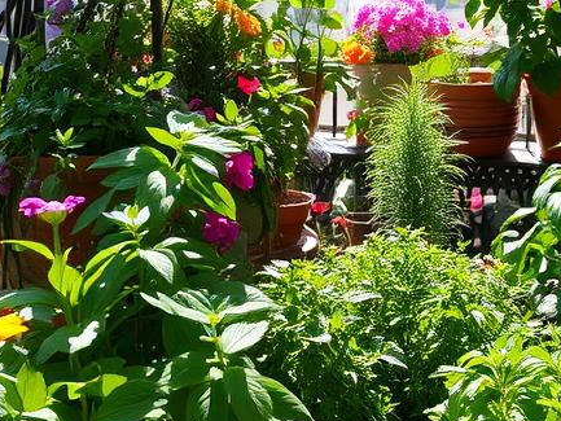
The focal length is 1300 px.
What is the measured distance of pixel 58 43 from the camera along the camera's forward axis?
2.46 metres

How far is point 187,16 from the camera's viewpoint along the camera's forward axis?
8.86 ft

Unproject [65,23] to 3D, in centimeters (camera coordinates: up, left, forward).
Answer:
(36, 42, 253)

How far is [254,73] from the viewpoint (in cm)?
266

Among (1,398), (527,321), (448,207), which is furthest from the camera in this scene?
(448,207)

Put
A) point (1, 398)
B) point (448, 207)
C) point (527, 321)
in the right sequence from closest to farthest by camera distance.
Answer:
point (1, 398) < point (527, 321) < point (448, 207)

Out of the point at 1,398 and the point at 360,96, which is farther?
the point at 360,96

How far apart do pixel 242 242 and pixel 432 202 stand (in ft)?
2.55

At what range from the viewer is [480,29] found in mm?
3768

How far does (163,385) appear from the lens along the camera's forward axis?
1.87 meters

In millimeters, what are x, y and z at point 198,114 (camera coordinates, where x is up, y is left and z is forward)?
(166, 139, 2243)

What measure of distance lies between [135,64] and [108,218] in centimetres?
56

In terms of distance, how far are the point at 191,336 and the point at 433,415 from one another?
41cm

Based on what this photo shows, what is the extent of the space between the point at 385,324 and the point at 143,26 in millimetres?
776

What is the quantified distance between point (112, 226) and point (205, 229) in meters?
0.15

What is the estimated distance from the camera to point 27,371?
185cm

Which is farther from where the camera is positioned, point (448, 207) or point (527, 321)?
point (448, 207)

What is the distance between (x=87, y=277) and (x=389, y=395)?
53cm

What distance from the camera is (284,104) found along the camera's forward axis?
8.33ft

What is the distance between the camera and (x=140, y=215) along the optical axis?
2.00 meters

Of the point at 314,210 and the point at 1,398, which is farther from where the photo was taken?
the point at 314,210

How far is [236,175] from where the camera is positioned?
221cm

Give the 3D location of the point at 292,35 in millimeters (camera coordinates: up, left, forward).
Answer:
(451, -31, 3328)
